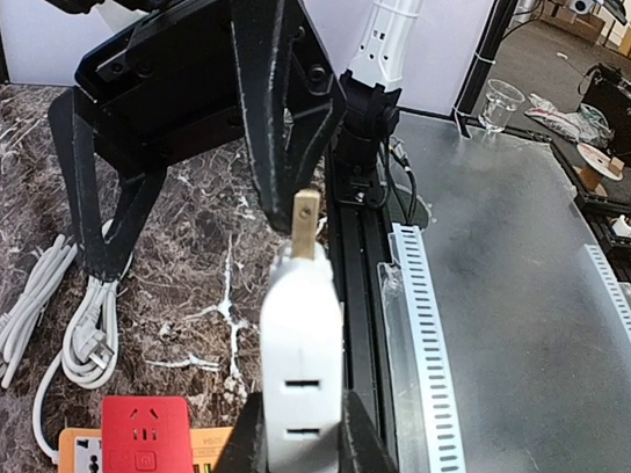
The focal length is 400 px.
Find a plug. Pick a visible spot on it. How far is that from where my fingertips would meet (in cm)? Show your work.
Where the fingertips would meet: pixel (307, 409), depth ≈ 9.2 cm
Plug: pixel (302, 348), depth ≈ 7.6 cm
Ahead = object depth − fingertip depth = 7.6 − 9.2 = -1.6 cm
Right of the fingertips ≈ -0.2 cm
Down from the fingertips ≈ -2.4 cm
Distance = √(ahead² + right² + down²) = √((-1.6)² + (-0.2)² + (-2.4)²) = 2.9 cm
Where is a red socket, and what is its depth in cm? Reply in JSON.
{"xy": [145, 441], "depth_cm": 21.0}
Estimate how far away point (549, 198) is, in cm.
63.9
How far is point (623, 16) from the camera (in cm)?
45.4
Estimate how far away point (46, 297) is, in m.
0.340
